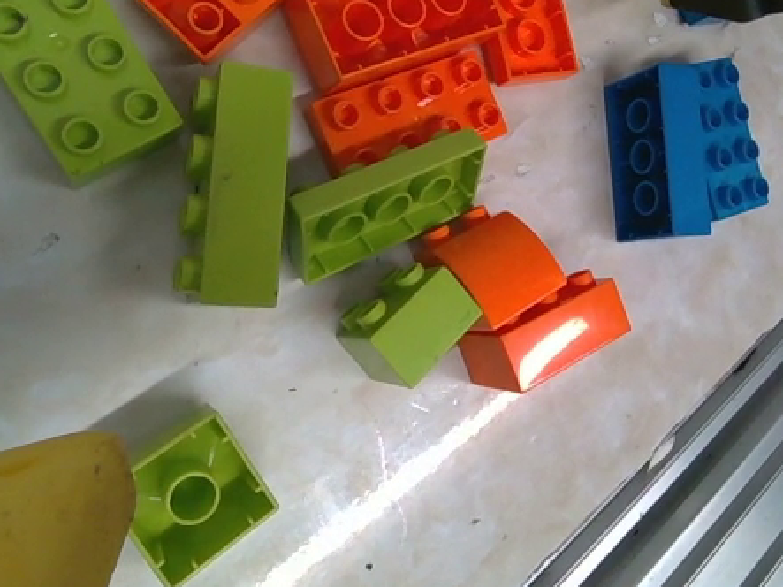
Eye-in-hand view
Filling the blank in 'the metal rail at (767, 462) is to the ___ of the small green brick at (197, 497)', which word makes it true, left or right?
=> right
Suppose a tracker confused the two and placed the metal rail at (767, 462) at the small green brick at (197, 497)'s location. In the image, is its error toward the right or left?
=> left
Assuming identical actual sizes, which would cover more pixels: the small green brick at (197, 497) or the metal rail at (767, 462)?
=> the small green brick
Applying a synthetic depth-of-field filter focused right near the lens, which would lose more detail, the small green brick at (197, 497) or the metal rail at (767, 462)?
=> the metal rail
